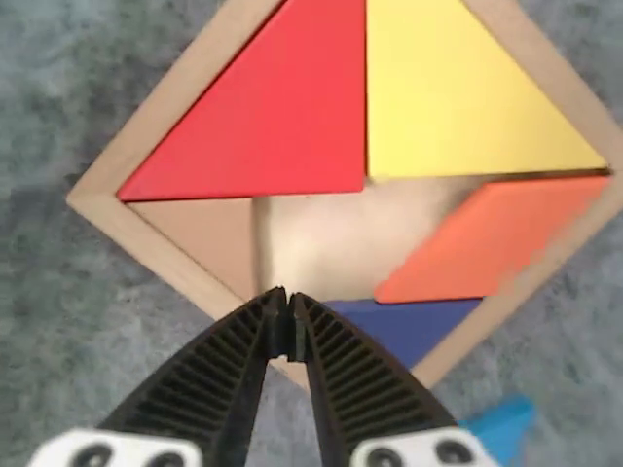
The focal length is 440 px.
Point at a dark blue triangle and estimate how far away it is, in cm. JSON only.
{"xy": [409, 326], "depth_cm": 14.3}
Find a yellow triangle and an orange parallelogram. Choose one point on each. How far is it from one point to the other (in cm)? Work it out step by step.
Yellow triangle: pixel (458, 97), depth ≈ 12.7 cm
Orange parallelogram: pixel (496, 238), depth ≈ 13.8 cm
Offset across the image ≈ 4.4 cm
Depth offset = 13.8 − 12.7 = 1.1 cm
Total distance = √(offset across the image² + depth offset²) = √(4.4² + 1.1²) = 4.5 cm
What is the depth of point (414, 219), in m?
0.140
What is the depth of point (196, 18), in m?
0.128
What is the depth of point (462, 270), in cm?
14.0
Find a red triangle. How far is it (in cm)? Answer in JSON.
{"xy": [283, 117], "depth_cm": 12.5}
